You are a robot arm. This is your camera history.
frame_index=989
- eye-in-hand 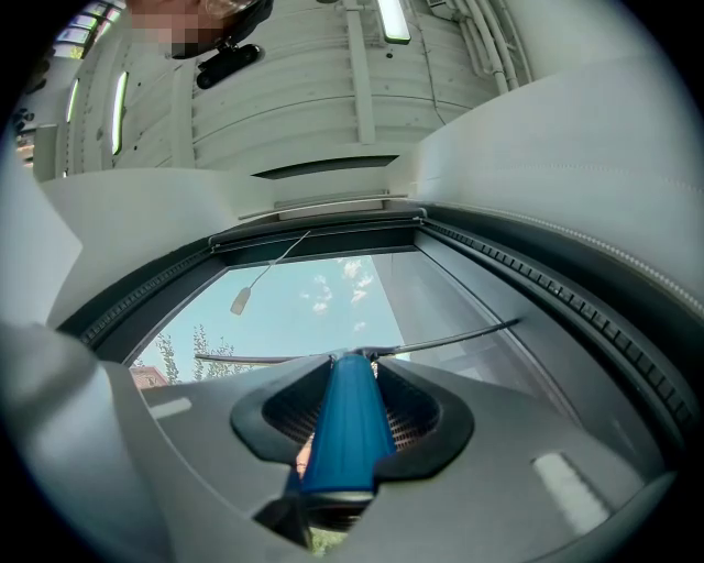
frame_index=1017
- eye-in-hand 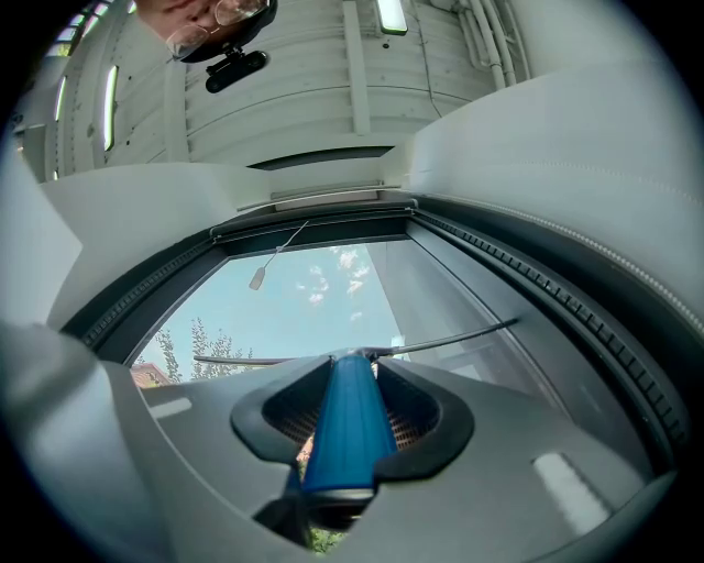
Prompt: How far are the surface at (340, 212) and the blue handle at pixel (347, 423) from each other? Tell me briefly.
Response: Close to 47.7 cm.

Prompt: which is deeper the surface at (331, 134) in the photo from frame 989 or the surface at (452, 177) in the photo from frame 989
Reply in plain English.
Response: Looks like the surface at (331, 134) in the photo from frame 989.

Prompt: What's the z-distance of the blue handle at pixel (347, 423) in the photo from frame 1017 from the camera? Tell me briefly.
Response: 6.1 cm.

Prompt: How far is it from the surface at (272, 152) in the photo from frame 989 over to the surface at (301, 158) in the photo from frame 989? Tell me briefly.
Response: Close to 39.7 cm.

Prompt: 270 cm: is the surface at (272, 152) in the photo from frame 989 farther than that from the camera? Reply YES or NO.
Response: NO

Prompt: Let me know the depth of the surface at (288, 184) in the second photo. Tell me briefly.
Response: Looks like 101.1 cm.

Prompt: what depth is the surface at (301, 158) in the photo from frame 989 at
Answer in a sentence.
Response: It's 101.6 cm away.

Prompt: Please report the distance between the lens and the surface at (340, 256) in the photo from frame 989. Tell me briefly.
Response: 50.3 cm or so.

